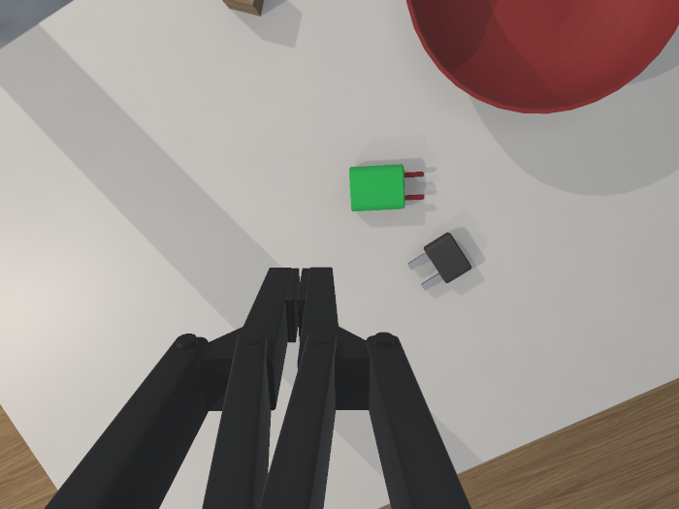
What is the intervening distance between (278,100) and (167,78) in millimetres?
98

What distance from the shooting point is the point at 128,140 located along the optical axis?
0.415 meters

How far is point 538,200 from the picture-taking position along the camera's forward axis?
40.3 cm

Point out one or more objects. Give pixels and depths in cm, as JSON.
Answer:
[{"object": "charger", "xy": [442, 260], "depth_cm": 40.3}, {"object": "plug", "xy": [379, 187], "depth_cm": 39.1}]

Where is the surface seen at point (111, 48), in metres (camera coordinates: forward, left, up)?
(0.403, 0.195, 0.175)

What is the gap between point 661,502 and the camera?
111.7 centimetres

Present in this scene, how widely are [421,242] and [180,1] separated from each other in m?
0.287

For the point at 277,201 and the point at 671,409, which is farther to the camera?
the point at 671,409

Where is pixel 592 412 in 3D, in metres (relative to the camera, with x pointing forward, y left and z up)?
(0.432, -0.231, -0.145)

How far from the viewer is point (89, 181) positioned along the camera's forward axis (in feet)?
1.390

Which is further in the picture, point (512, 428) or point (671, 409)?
point (671, 409)

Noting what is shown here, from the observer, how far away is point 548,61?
0.377 m

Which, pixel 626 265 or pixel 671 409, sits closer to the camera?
pixel 626 265

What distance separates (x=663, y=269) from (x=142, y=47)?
1.592 ft

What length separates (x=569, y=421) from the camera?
0.435 metres

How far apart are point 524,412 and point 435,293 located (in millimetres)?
141

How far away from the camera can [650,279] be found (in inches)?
16.09

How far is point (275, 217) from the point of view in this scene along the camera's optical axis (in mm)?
419
